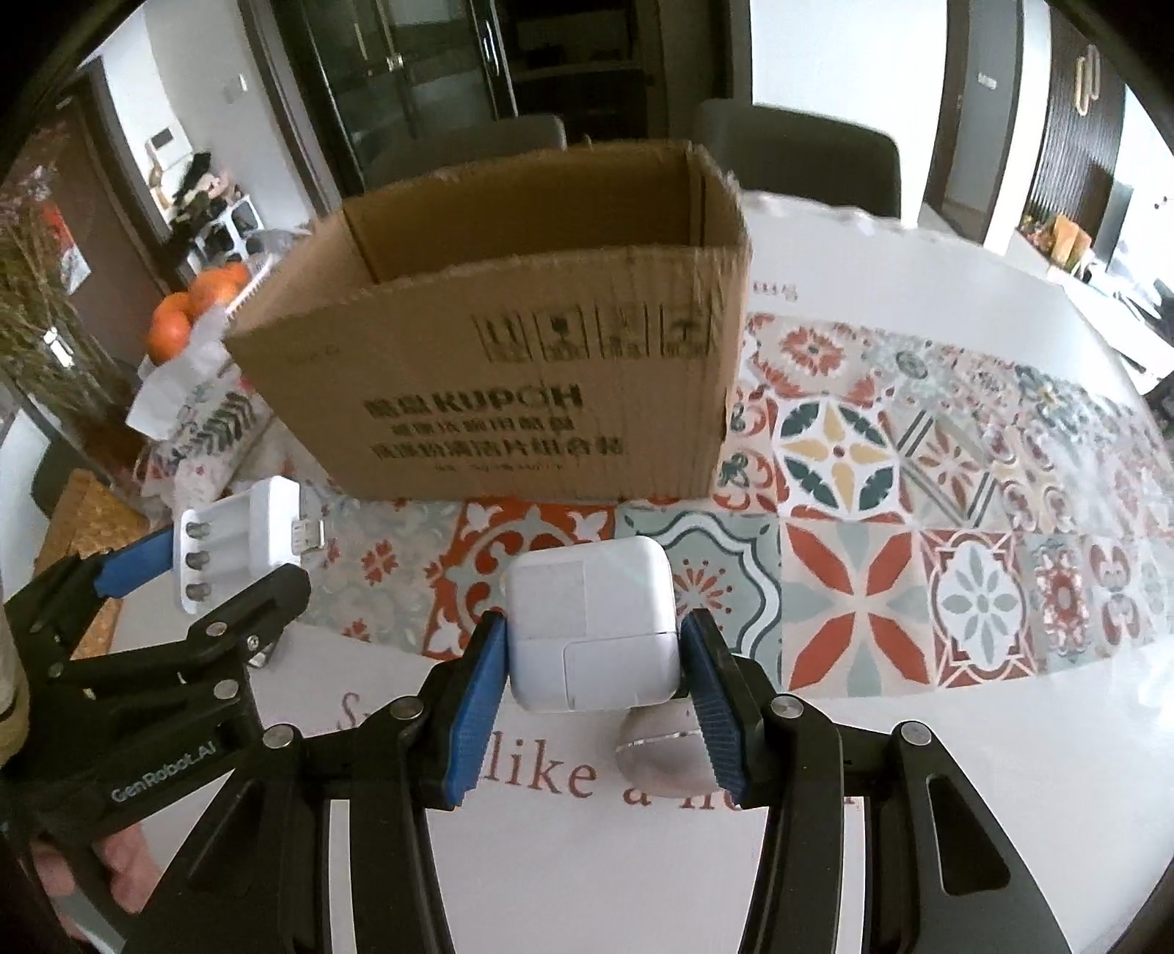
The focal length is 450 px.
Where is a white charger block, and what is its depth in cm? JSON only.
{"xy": [588, 610], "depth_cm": 10.6}
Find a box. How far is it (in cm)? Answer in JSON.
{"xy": [527, 326], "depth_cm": 14.7}
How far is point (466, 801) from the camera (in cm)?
17.9
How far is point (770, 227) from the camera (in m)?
0.416
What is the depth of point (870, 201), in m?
0.520
